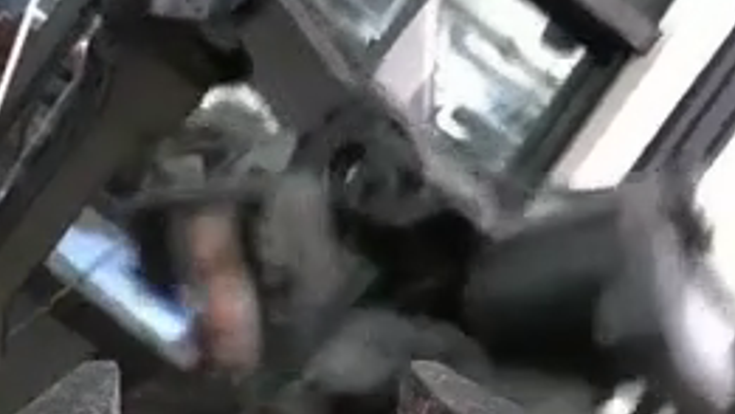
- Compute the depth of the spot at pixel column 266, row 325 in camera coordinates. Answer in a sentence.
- It's 25.4 centimeters away.
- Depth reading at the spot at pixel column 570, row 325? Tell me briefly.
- 29.1 centimeters from the camera.
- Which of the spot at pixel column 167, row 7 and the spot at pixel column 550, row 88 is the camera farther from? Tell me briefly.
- Probably the spot at pixel column 550, row 88.
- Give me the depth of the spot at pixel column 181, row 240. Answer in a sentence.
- I'd say 25.6 centimeters.
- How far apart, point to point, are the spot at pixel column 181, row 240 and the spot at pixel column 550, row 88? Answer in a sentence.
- I'd say 368.8 centimeters.
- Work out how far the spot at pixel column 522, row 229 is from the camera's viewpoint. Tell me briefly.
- Close to 30.8 centimeters.
